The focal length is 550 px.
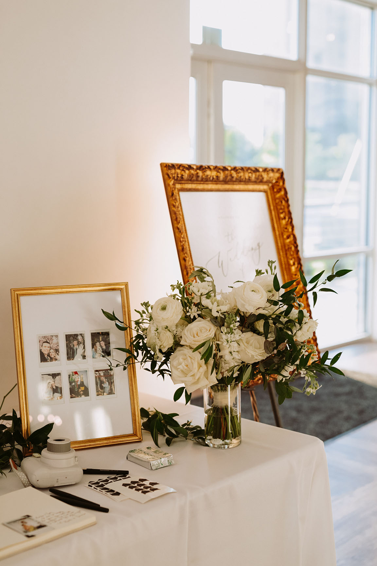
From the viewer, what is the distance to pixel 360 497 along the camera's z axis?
97.1 inches

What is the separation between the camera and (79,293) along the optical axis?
4.11 ft

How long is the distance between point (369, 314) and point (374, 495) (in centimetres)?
326

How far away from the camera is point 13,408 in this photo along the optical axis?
1.50m

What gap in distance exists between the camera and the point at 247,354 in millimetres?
1107

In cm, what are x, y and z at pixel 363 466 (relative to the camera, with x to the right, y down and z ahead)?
(88, 92, 279)

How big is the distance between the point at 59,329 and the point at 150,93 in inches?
34.8

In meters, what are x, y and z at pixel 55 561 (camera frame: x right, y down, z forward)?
(-0.19, 0.41, 0.81)

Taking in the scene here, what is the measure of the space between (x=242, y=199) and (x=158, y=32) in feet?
1.94

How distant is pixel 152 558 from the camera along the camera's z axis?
3.04 ft

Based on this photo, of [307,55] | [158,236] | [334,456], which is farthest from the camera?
[307,55]

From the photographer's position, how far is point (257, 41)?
162 inches

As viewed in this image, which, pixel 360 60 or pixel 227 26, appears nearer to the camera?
pixel 227 26

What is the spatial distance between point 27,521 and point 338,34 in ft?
16.3

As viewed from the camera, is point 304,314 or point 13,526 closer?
point 13,526

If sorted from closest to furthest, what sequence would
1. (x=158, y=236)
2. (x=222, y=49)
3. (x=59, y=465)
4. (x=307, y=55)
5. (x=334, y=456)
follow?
(x=59, y=465) → (x=158, y=236) → (x=334, y=456) → (x=222, y=49) → (x=307, y=55)

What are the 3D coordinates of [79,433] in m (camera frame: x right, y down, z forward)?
(-0.23, 0.33, 1.19)

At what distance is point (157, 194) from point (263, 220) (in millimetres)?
398

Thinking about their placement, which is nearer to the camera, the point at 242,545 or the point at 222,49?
the point at 242,545

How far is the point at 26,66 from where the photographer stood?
1440mm

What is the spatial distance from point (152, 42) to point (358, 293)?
422 centimetres

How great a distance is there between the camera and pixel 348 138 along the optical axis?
202 inches

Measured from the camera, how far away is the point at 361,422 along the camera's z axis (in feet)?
11.3
